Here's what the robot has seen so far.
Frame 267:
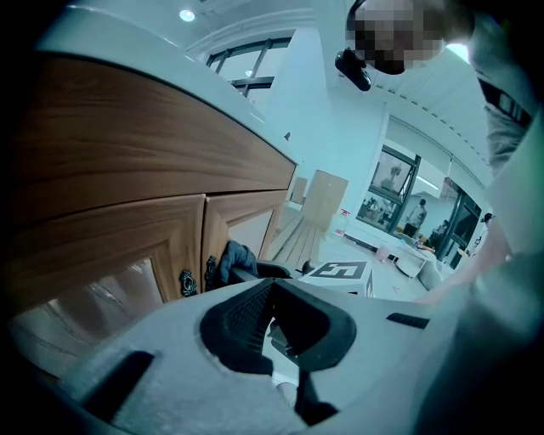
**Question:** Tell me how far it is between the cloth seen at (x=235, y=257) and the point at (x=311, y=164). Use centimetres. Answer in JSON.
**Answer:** {"result_cm": 238.0}

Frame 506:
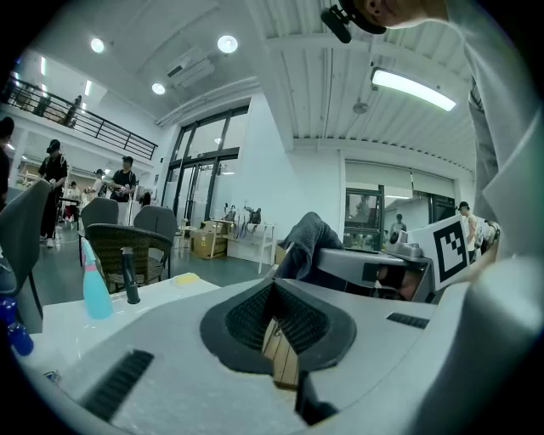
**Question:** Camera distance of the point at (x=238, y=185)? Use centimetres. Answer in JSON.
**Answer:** {"result_cm": 285.7}

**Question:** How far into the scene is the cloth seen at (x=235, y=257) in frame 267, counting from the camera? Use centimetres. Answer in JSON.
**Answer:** {"result_cm": 19.0}

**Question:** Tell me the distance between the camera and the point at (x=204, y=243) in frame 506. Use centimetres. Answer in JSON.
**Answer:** {"result_cm": 211.1}

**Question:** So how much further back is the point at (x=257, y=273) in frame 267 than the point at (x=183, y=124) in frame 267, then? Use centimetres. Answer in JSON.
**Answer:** {"result_cm": 12.6}

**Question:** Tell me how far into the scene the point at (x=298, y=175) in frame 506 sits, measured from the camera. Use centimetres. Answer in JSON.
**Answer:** {"result_cm": 253.2}

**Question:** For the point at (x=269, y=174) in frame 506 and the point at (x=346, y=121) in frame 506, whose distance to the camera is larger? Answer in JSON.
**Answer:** {"result": "point at (x=269, y=174) in frame 506"}

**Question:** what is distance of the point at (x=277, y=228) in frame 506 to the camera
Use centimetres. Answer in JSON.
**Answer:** {"result_cm": 254.3}

